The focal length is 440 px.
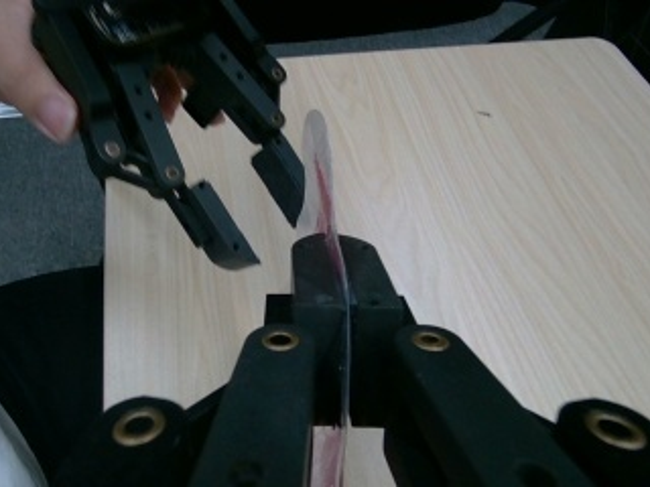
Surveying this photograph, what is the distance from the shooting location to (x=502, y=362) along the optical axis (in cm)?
33.7

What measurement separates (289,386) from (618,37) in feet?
5.336

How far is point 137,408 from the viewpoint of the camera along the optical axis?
59 millimetres

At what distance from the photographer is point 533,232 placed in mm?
401

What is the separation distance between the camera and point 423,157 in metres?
0.431

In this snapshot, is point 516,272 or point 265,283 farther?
point 516,272

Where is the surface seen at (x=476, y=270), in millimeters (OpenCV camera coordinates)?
(124, 23, 374)

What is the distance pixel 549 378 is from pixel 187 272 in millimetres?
282

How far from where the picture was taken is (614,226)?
41.7 centimetres

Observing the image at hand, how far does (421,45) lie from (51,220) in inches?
46.58

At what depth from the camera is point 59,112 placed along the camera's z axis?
0.488ft

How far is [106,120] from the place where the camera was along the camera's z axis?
0.495 ft

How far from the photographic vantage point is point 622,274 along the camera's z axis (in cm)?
39.0

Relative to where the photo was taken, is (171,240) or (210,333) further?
(171,240)

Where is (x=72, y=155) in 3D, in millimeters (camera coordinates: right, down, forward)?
(-662, -232, 1104)

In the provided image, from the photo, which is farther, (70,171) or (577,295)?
(70,171)

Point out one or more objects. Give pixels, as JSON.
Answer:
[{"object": "pouch", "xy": [317, 183]}]

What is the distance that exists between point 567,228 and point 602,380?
0.134 meters
